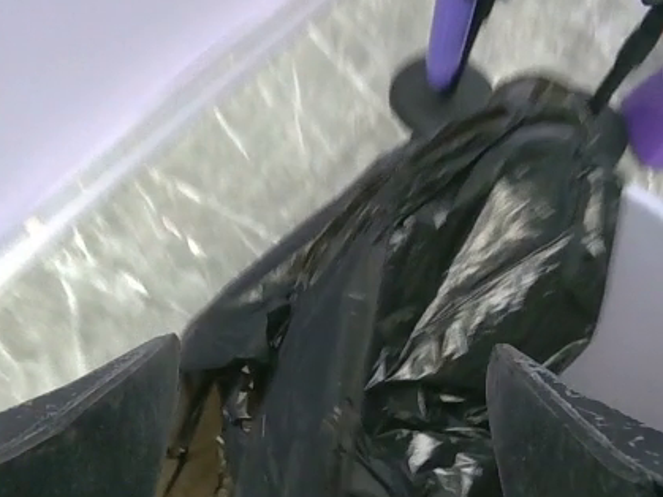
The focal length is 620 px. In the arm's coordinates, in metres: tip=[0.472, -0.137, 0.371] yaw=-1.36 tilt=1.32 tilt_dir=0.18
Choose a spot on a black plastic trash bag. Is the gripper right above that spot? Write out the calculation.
Black plastic trash bag: at (329, 443)
Going straight down, the gripper lands at: (317, 410)
Offset right in the picture: about 0.005 m
Offset up in the picture: about -0.010 m
Picture right, in the arm's axes = (cos(yaw), sin(yaw)) = (cos(-1.36), sin(-1.36)) = (0.209, -0.978)
Picture up, in the arm's axes = (-sin(yaw), cos(yaw)) = (0.978, 0.209)
Move = offset right * picture right + offset up * picture up = 0.005 * (0.209, -0.978) + (-0.010) * (0.978, 0.209) = (-0.009, -0.007) m
New position = tip + move = (0.472, -0.137) + (-0.009, -0.007) = (0.463, -0.144) m
Length of the move = sqrt((-0.009)^2 + (-0.007)^2) = 0.011 m
Lined up (within 0.02 m)? 0.011 < 0.02, so yes
